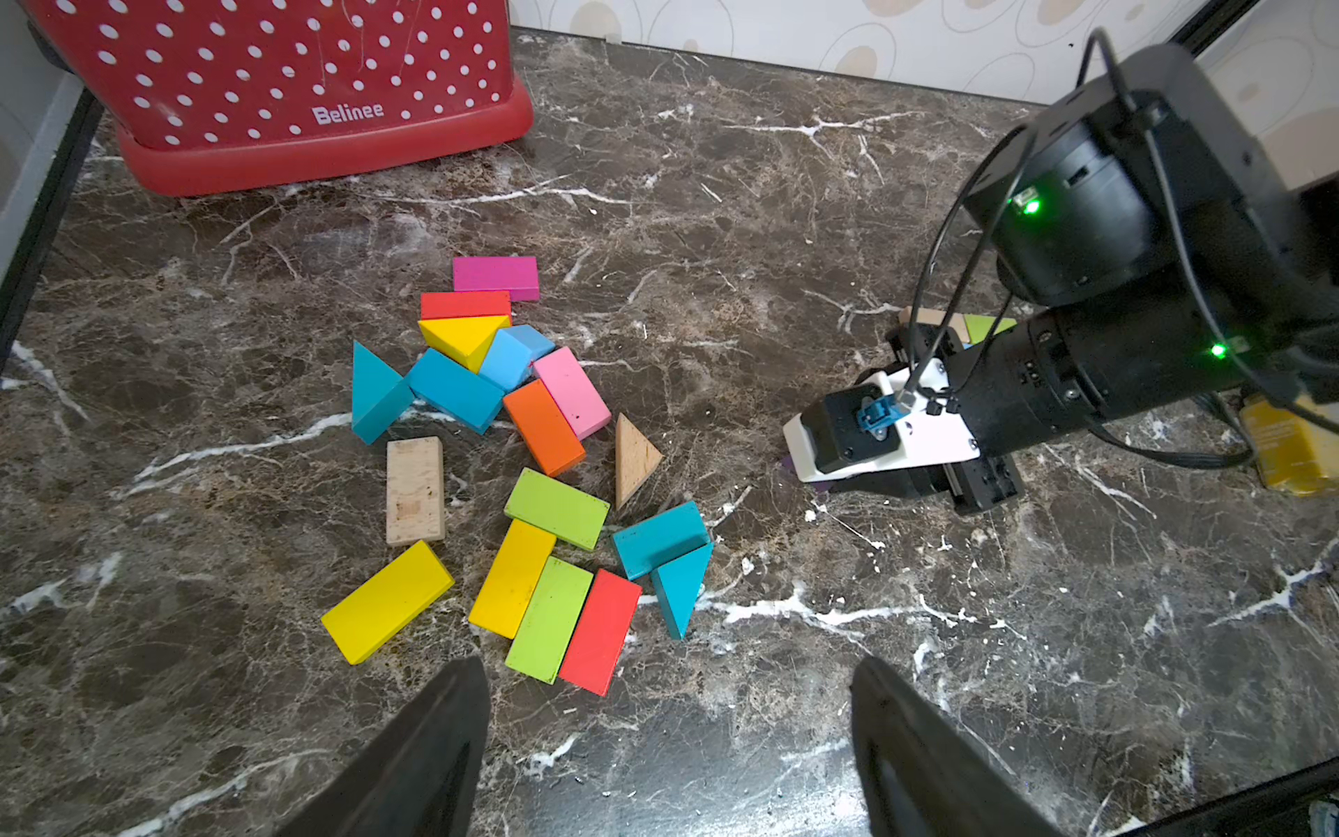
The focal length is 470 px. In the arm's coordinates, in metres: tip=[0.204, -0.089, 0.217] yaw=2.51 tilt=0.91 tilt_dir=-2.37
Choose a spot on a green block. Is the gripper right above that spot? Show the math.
Green block: pixel (541, 640)
Spot straight below the gripper: (594, 656)
Offset right in the image ≈ -0.031 m
Offset up in the image ≈ 0.008 m
Image right, in the arm's axes = (cos(yaw), sin(yaw)) = (cos(2.51), sin(2.51)) = (-0.807, 0.590)
Image up, in the arm's axes = (-sin(yaw), cos(yaw)) = (-0.590, -0.807)
Move = offset right × image right + offset up × image up = -0.031 × (-0.807, 0.590) + 0.008 × (-0.590, -0.807) = (0.020, -0.025) m
Target = tip + move = (0.204, -0.089) + (0.020, -0.025) = (0.224, -0.114) m
Distance to move = √(0.020² + (-0.025)²) = 0.032 m
Lined up (within 0.02 m)? 0.032 ≥ 0.02, so no
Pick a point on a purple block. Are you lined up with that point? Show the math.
Purple block: pixel (476, 271)
Spot straight below the gripper: (594, 656)
Offset right in the image ≈ -0.101 m
Offset up in the image ≈ 0.243 m
Image right, in the arm's axes = (cos(yaw), sin(yaw)) = (cos(2.51), sin(2.51)) = (-0.807, 0.590)
Image up, in the arm's axes = (-sin(yaw), cos(yaw)) = (-0.590, -0.807)
Move = offset right × image right + offset up × image up = -0.101 × (-0.807, 0.590) + 0.243 × (-0.590, -0.807) = (-0.062, -0.256) m
Target = tip + move = (0.204, -0.089) + (-0.062, -0.256) = (0.142, -0.345) m
Distance to move = √((-0.062)² + (-0.256)²) = 0.263 m
Lined up (within 0.02 m)? 0.263 ≥ 0.02, so no
